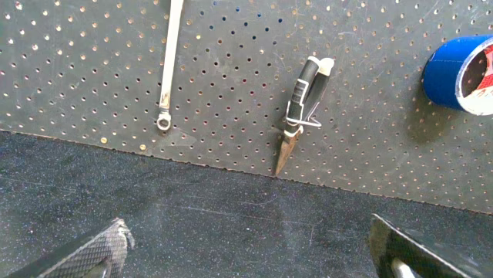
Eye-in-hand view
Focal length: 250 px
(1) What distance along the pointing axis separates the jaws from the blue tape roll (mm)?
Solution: 249 mm.
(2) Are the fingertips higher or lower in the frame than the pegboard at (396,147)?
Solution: Lower.
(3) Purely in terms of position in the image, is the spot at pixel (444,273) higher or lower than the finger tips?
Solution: Lower.
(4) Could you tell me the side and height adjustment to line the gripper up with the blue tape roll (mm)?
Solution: 231 mm right, 26 mm up.
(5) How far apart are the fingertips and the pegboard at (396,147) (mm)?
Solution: 357 mm.
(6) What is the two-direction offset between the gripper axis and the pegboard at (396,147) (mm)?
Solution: 214 mm right, 100 mm down.
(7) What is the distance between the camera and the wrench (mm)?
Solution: 334 mm.
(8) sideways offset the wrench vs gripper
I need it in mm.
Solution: 119 mm left.
